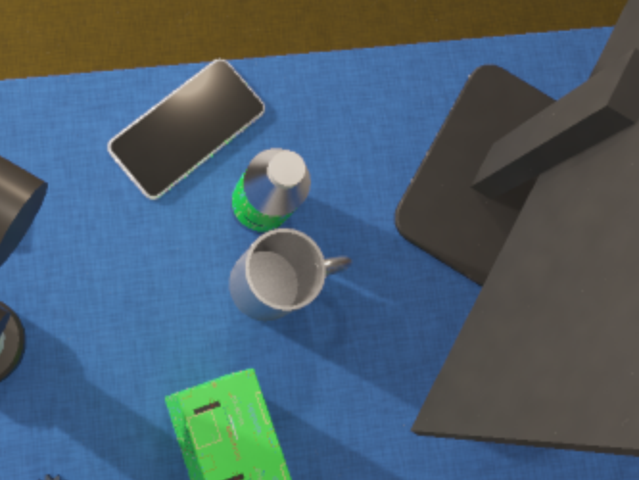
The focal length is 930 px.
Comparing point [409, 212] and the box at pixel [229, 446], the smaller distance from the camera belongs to the box at pixel [229, 446].
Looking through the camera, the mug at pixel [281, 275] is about 916 mm away.
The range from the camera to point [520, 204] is 979 mm.
